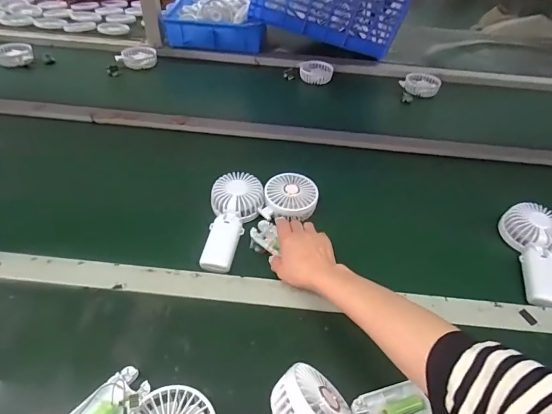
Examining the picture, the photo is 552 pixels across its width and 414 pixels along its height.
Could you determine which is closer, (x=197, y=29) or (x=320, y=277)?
(x=320, y=277)

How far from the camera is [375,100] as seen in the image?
1.025 m

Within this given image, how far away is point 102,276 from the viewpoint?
0.507 metres

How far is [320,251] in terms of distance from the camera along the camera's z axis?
486mm

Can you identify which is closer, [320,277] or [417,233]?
[320,277]

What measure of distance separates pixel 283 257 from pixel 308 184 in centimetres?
17.1

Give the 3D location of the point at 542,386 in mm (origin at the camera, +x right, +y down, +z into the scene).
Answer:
(178, 120, 248)

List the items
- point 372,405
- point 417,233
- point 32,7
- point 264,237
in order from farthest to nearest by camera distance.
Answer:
point 32,7
point 417,233
point 264,237
point 372,405

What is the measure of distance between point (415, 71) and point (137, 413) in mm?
1030

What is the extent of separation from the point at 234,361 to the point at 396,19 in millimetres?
1038

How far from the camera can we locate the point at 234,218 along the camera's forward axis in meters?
0.576

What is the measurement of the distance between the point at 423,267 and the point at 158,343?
53.9cm

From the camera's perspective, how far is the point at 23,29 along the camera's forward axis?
3.683 ft

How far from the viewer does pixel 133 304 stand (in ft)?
1.555

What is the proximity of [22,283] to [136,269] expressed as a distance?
146mm

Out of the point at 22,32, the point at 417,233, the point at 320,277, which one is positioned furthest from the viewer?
the point at 22,32

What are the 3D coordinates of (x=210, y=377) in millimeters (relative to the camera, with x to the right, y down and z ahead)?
(-75, 194, 423)

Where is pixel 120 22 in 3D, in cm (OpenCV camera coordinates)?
(-50.4, -59.8, 120.3)

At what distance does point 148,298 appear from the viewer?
18.81 inches

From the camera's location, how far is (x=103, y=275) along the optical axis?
1.664ft

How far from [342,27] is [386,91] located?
240 millimetres

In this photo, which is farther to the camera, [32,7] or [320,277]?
[32,7]

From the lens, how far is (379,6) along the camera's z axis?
104.7cm
